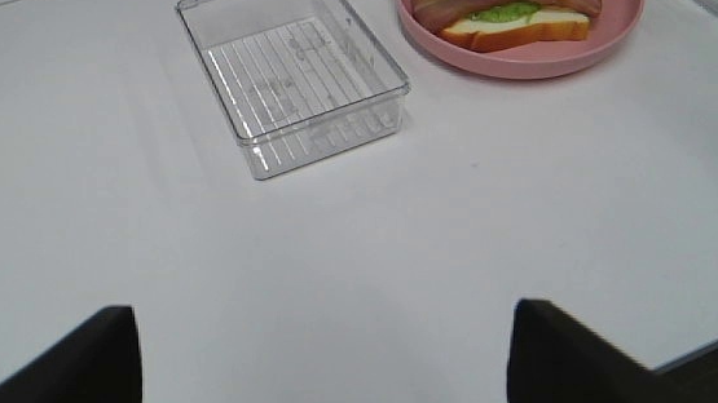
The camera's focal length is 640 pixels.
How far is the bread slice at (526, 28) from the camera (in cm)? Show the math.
Physical size ≈ 12.0 cm
Endpoints: (444, 39), (589, 20)
Apparent size = sqrt((589 - 444)^2 + (39 - 20)^2) = 146 px
Distance from the camera = focal length * physical size / apparent size = 640 * 12.0 / 146 = 52.6 cm
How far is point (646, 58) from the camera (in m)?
0.533
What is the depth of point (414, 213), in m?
0.446
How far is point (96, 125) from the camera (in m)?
0.526
